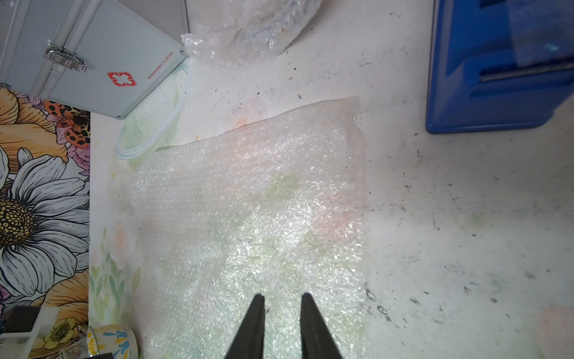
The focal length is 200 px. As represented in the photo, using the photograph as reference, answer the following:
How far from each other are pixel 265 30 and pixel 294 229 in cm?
17.0

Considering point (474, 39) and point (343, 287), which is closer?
point (474, 39)

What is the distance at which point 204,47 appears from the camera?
0.551ft

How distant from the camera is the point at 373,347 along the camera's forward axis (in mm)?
173

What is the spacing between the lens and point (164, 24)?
0.918 ft

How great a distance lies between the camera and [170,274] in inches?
12.93

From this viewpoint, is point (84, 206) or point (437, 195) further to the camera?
point (84, 206)

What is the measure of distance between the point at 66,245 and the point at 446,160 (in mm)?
815

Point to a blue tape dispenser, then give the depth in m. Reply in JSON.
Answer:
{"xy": [497, 62], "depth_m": 0.090}

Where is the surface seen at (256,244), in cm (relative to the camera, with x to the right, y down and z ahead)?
(-3.0, 6.5, 23.9)

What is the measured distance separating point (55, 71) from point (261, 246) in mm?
398

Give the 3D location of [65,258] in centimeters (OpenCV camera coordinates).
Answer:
(-57.7, 17.9, 53.4)

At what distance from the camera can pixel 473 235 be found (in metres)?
0.141

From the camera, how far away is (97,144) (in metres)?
0.508

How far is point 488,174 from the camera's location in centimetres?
13.8

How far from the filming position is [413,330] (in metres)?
0.158

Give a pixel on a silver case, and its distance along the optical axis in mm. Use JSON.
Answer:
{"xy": [93, 53], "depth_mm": 290}

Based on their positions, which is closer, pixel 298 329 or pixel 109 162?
pixel 298 329

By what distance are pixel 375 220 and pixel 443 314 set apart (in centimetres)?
7.7
